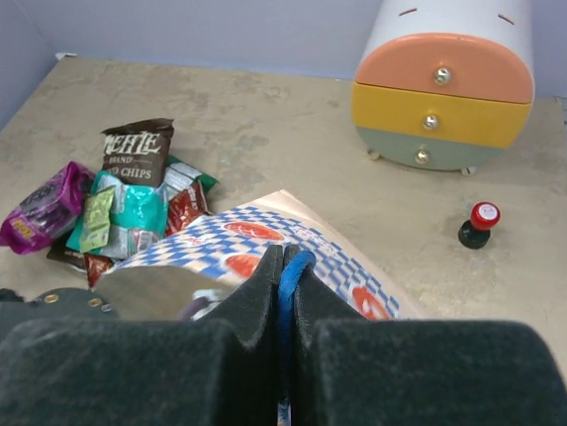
What's the spatial distance between the spot at (557, 111) and the spot at (560, 270)? I need it in centimeters. No need to be exact.
Answer:
31 cm
Give the 3D distance separating the spot at (141, 130) and the spot at (27, 185). I need it in centimeters. No need to be exact.
Answer:
27 cm
Distance of the spot at (369, 159) relative to the spot at (306, 160)? I need it in centimeters. No need to be exact.
Answer:
11 cm
Work out how far the spot at (557, 111) is from the camera's viewpoint. I need it in centimeters. No need to be exact.
Answer:
67 cm
For this image, is the spot at (27, 185) less than 40 cm away from the camera? True or false?
Answer:
false
